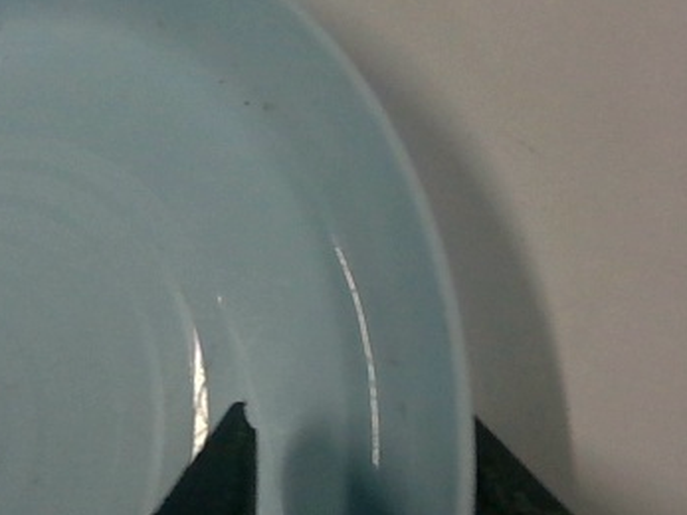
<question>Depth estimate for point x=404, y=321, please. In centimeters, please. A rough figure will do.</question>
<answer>Around 10 centimeters.</answer>
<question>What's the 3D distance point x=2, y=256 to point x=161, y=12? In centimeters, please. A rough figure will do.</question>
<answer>They're about 5 centimeters apart.</answer>
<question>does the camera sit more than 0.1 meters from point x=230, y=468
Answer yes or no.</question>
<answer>no</answer>
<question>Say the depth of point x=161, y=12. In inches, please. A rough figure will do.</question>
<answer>Approximately 5 inches.</answer>
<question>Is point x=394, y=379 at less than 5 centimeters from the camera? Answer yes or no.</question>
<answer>no</answer>
